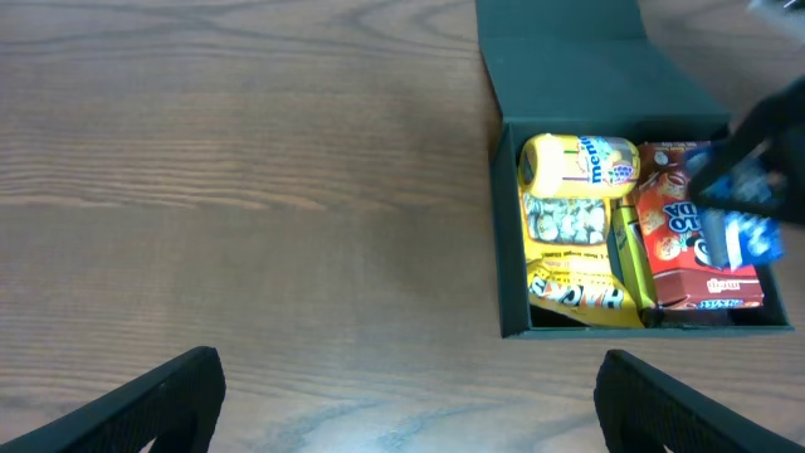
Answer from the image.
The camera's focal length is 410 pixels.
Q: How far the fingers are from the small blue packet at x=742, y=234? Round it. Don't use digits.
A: Twenty-eight centimetres
